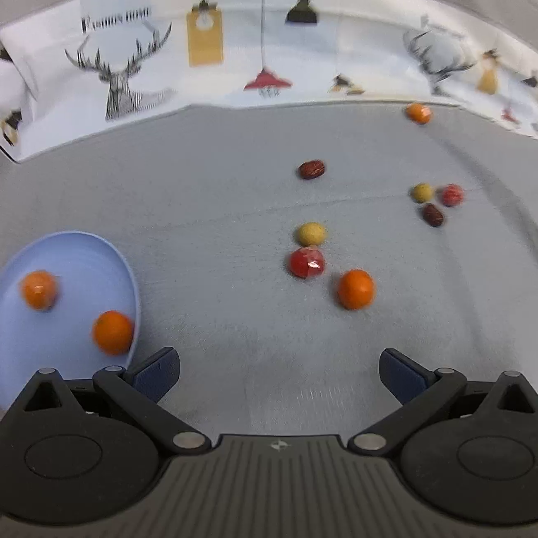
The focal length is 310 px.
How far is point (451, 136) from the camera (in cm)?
43.0
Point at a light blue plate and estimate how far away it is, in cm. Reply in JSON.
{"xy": [22, 339], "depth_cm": 22.1}
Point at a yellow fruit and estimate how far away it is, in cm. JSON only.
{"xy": [312, 232], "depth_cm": 30.1}
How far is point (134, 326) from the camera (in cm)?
23.3
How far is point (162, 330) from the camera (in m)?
0.255
